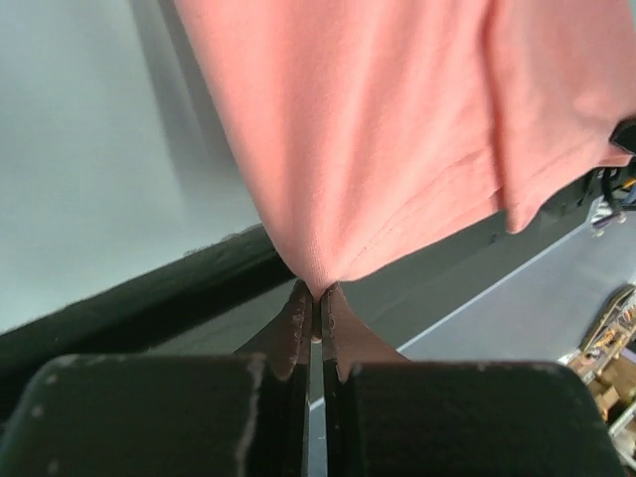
Between pixel (612, 234) and pixel (429, 49), the more distant from the lens is pixel (612, 234).
The distance from pixel (326, 23) to pixel (429, 49) is 5 cm.
Checking pixel (326, 23) against pixel (499, 32), the farther from the camera turns out to be pixel (499, 32).
Measured point to point, pixel (400, 135) and pixel (499, 32) are 7 cm apart.
Of pixel (585, 208) and pixel (400, 135), the lower depth value goes to pixel (400, 135).
The direct distance between pixel (612, 234) and pixel (585, 208) works out to 15 cm.
